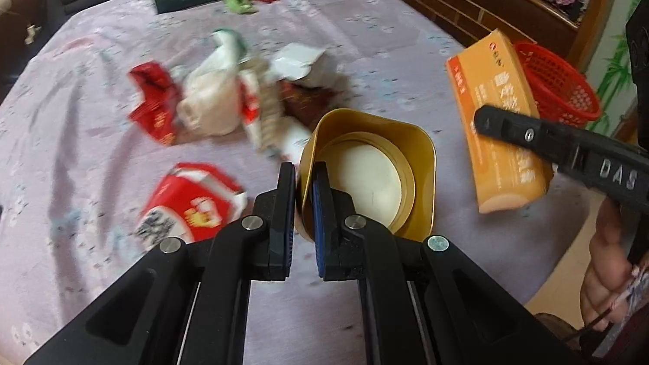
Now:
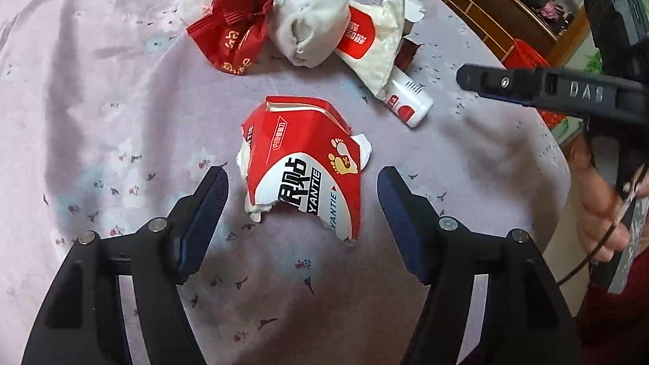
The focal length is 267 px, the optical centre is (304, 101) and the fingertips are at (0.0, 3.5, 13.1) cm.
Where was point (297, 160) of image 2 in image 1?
[157, 212]
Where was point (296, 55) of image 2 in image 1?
[195, 129]
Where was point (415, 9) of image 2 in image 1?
[297, 65]
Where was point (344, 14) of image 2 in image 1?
[224, 89]
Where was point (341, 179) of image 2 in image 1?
[193, 230]
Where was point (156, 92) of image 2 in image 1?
[112, 161]
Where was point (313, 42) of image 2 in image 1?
[204, 118]
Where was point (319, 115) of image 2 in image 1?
[188, 181]
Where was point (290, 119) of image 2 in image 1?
[171, 183]
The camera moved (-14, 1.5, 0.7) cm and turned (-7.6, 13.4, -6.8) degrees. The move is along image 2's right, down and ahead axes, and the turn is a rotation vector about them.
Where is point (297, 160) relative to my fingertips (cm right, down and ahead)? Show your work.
Match in image 1: (157, 212)
Lens distortion: too large to triangulate
Estimated depth ≈ 12.5 cm
Right of the camera = (x − centre x) × depth ÷ focal length = (297 − 304) × 12.5 ÷ 267 = -0.3 cm
Down from the camera = (y − centre y) × depth ÷ focal length = (160 − 101) × 12.5 ÷ 267 = 2.8 cm
Offset = (right, down, depth) − fingertips = (-0.3, 2.8, 12.5) − (0.0, 3.5, 13.1) = (-0.3, -0.7, -0.6) cm
Between the fingers? yes
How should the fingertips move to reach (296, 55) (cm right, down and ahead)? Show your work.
Match in image 1: (195, 129)
Lens distortion: small
Without the rotation = (195, 129) rotated by (7.6, -13.4, 6.8) degrees = (112, 76)
Shift in x = 112 − 296 = -184 px
Pixels from centre = 112 − 304 = -192 px
Depth = (focal length × move right − pixels from centre × move ahead) ÷ shift = (267 × (-14) − (-192) × 0.7) ÷ (-184) = (-3738 − (-134.4)) ÷ (-184) = -3603.6 ÷ (-184) = 19.6 cm
Right of the camera = (x − centre x) × depth ÷ focal length = (296 − 304) × 19.6 ÷ 267 = -0.6 cm
Down from the camera = (y − centre y) × depth ÷ focal length = (55 − 101) × 19.6 ÷ 267 = -3.4 cm
Offset = (right, down, depth) − fingertips = (-0.6, -3.4, 19.6) − (0.0, 3.5, 13.1) = (-0.6, -6.9, 6.5) cm
Between the fingers? no
